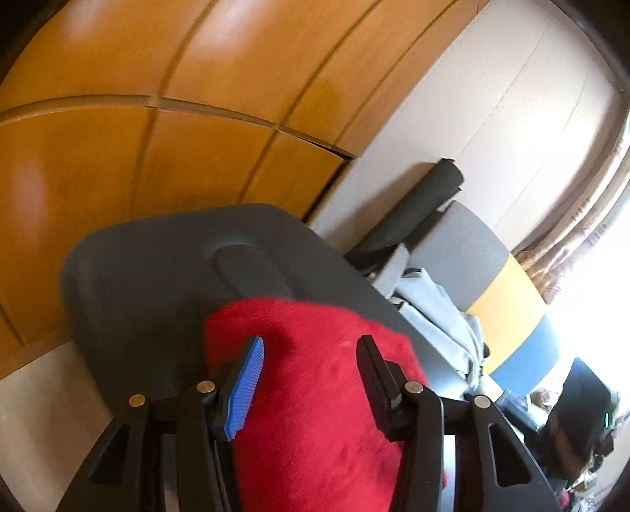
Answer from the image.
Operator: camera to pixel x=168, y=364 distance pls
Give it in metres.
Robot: I'd estimate 0.223 metres.
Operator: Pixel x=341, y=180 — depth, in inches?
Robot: I'd say 47.6 inches.
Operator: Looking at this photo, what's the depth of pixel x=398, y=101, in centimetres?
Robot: Approximately 93.9 centimetres.
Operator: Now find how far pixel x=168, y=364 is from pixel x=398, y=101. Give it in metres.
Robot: Around 1.357 metres, point to point.
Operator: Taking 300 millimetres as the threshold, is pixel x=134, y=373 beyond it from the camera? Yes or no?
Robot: No
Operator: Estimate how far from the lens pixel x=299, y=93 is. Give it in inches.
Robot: About 20.9 inches from the camera.
